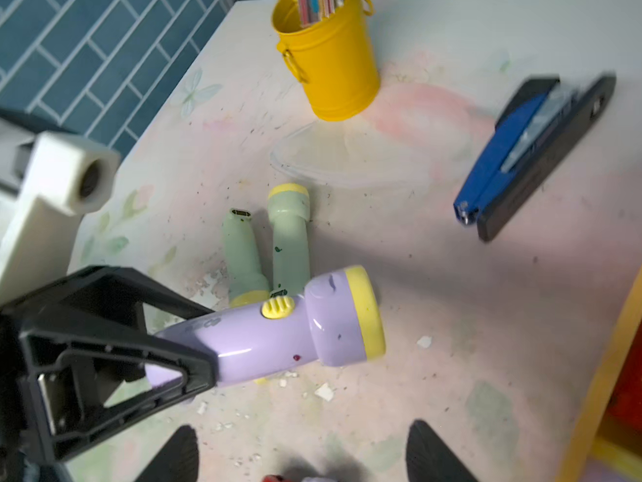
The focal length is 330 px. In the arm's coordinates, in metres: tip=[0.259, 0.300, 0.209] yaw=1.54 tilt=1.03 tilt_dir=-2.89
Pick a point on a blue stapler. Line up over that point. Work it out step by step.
Blue stapler: pixel (551, 112)
Going straight down, the gripper lands at: (405, 442)
Gap right in the image ≈ 0.156 m
Gap up in the image ≈ 0.223 m
Image right, in the arm's axes = (cos(yaw), sin(yaw)) = (cos(1.54), sin(1.54)) = (0.031, 1.000)
Image up, in the arm's axes = (-sin(yaw), cos(yaw)) = (-1.000, 0.031)
Move = gap right × image right + gap up × image up = 0.156 × (0.031, 1.000) + 0.223 × (-1.000, 0.031) = (-0.218, 0.163) m
Goal = tip + move = (0.259, 0.300) + (-0.218, 0.163) = (0.041, 0.463) m
Distance to move = √((-0.218)² + 0.163²) = 0.272 m
Lined up before moving (within 0.02 m)? 0.272 ≥ 0.02, so no
